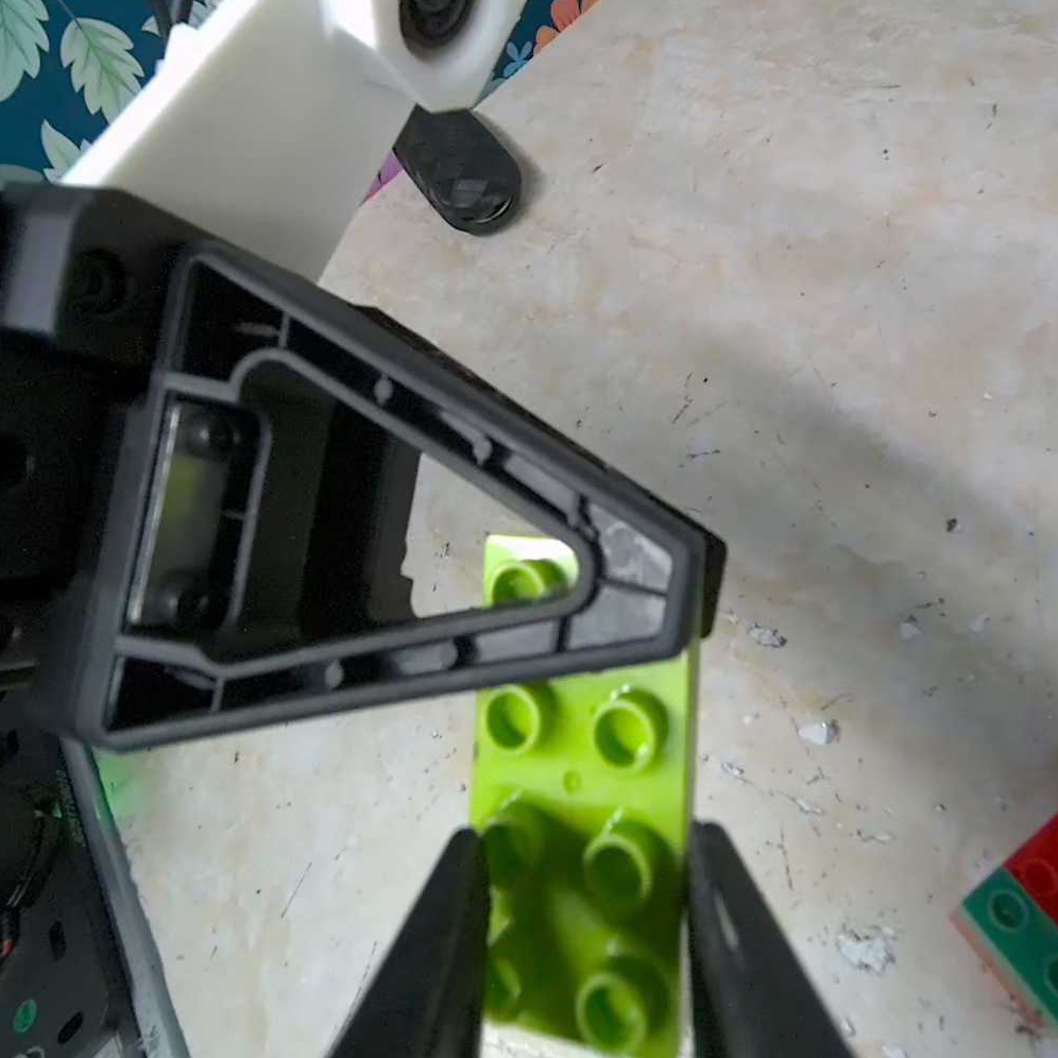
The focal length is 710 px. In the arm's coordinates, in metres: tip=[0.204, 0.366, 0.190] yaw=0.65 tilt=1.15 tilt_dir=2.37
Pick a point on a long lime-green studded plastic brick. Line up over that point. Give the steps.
Long lime-green studded plastic brick: pixel (585, 745)
Spot straight below the gripper: (568, 863)
Error right in the image ≈ 0.006 m
Error up in the image ≈ 0.010 m
Image right, in the arm's axes = (cos(yaw), sin(yaw)) = (cos(0.65), sin(0.65)) = (0.796, 0.605)
Image up, in the arm's axes = (-sin(yaw), cos(yaw)) = (-0.605, 0.796)
Move = error right * image right + error up * image up = 0.006 * (0.796, 0.605) + 0.010 * (-0.605, 0.796) = (-0.001, 0.012) m
Target = tip + move = (0.204, 0.366) + (-0.001, 0.012) = (0.203, 0.378) m
Distance to move = sqrt((-0.001)^2 + 0.012^2) = 0.012 m
Lined up before moving (within 0.02 m)? 0.012 < 0.02, so yes
